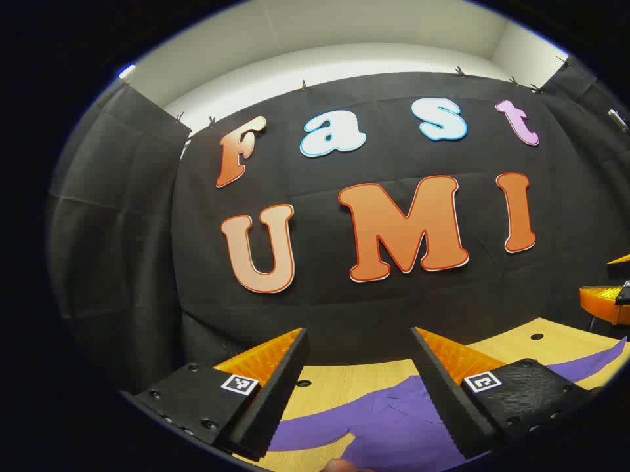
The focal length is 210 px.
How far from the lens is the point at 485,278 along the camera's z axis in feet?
1.693

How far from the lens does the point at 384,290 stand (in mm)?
631

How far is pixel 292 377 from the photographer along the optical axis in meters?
0.101

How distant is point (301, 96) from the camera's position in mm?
760

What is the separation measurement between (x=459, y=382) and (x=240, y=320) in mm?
877

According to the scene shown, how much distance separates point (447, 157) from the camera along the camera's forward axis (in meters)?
0.562

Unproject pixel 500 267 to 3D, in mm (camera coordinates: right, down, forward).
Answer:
(622, 123, 501)

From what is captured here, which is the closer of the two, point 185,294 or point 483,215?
point 483,215

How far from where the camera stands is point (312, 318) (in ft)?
2.267

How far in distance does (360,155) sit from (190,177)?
2.705ft

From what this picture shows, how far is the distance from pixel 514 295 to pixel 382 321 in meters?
0.532

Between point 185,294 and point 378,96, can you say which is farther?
point 185,294

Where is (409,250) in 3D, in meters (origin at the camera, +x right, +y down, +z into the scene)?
(0.288, 0.051, 0.594)

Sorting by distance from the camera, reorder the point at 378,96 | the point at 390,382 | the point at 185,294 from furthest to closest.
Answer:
1. the point at 185,294
2. the point at 378,96
3. the point at 390,382

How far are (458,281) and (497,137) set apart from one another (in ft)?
2.198

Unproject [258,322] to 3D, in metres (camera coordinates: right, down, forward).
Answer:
(-0.238, 0.381, 0.754)

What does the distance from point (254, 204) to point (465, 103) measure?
0.979 m

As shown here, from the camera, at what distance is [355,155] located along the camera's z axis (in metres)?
0.667

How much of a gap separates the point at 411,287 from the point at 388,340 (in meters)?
0.242

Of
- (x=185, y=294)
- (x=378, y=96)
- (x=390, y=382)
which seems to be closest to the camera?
(x=390, y=382)

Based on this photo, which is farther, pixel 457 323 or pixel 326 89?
pixel 326 89

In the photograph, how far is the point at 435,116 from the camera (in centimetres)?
58.1

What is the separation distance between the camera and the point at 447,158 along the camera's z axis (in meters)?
0.562
